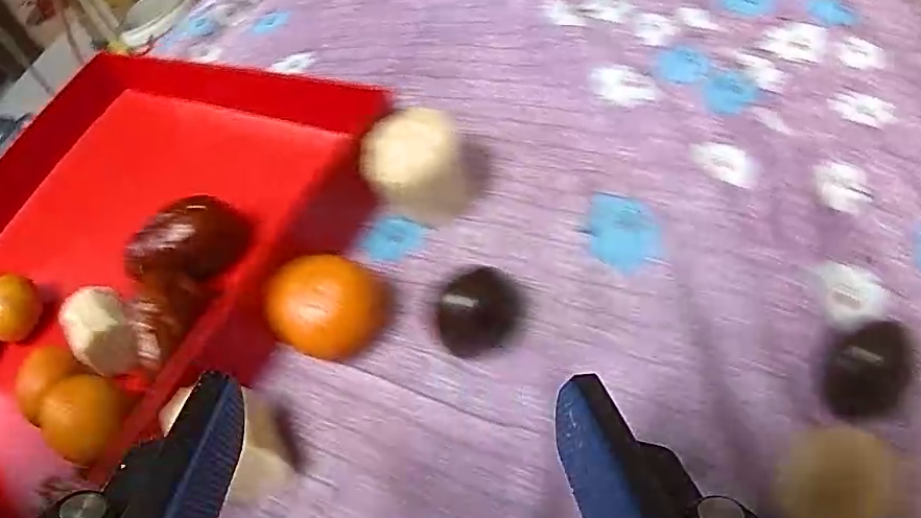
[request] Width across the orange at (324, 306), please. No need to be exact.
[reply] About 4 centimeters.
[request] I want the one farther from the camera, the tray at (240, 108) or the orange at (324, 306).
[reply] The tray.
